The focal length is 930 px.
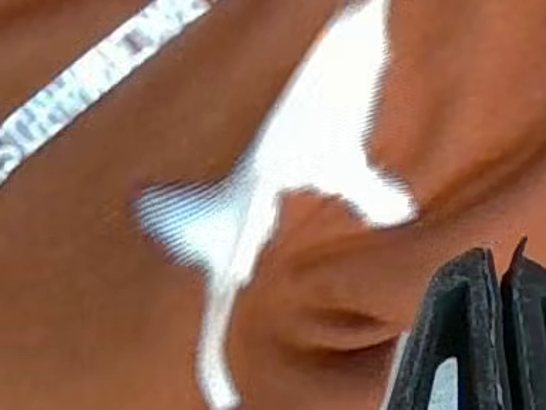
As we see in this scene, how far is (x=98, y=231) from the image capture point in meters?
0.165

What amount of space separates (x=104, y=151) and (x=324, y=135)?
0.135 ft

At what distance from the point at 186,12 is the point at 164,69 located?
0.011 m

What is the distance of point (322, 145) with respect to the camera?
0.590ft

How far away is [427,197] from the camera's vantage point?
188 millimetres

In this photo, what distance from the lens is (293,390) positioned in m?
0.180

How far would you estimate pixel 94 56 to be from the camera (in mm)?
164

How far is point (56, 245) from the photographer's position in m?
0.163

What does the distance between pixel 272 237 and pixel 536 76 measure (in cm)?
6.7

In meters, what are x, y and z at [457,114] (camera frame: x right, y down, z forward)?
(0.038, -0.018, 0.189)

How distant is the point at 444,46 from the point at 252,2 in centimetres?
4.1

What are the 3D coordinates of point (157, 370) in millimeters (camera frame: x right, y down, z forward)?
(-20, 30, 170)

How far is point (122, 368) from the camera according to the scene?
0.547 feet

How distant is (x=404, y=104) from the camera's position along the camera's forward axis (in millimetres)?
185

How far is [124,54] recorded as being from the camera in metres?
0.165

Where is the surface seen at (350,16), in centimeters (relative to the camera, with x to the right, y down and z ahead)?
(1.5, -3.5, 18.0)
